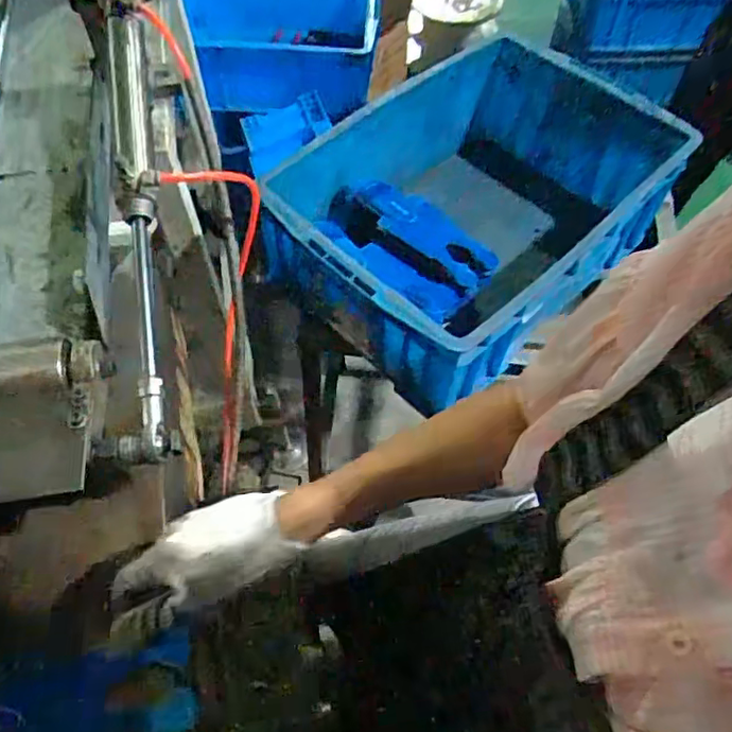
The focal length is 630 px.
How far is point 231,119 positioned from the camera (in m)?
1.497

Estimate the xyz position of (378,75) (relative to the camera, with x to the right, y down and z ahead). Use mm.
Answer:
(42, -998, 2173)

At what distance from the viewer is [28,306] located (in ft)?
1.759

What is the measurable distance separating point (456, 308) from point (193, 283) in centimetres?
36.1

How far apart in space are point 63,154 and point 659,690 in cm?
68.7

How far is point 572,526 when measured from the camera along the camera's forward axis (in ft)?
1.025

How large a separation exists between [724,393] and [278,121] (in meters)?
1.223

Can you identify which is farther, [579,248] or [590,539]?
[579,248]

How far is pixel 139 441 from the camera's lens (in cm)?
44.9

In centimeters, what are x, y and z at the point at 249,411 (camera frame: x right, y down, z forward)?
(-23.1, 9.0, 125.6)

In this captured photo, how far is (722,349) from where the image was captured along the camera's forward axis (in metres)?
0.247

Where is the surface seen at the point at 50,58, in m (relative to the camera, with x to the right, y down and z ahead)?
(-0.370, -0.360, 0.740)

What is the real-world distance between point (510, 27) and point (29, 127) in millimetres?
2047

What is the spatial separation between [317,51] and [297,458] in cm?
90.4

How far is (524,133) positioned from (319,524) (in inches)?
27.74

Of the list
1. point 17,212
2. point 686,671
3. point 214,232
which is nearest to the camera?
point 686,671

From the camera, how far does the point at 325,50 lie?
1.385m

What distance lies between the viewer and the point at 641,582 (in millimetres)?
264

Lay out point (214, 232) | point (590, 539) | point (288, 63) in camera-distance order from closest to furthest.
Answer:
point (590, 539), point (214, 232), point (288, 63)

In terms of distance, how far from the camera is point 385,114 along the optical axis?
783mm

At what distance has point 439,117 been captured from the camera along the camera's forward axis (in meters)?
0.833

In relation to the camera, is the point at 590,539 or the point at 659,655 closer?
the point at 659,655

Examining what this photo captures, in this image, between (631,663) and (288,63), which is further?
(288,63)
